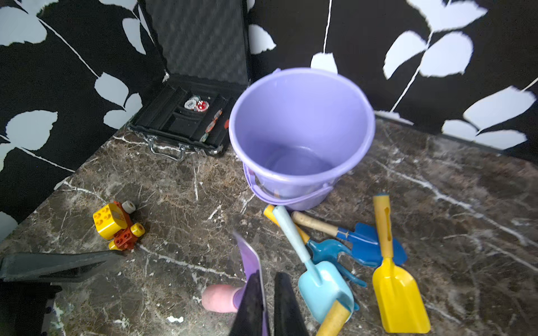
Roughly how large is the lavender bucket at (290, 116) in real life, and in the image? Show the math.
Actual size ≈ 23.2 cm
Edge pixels: (248, 182), (347, 79)
Apparent size = √((347 - 248)² + (182 - 79)²) = 143 px
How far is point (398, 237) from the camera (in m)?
0.35
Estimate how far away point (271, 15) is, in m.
0.46
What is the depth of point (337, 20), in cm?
40.1
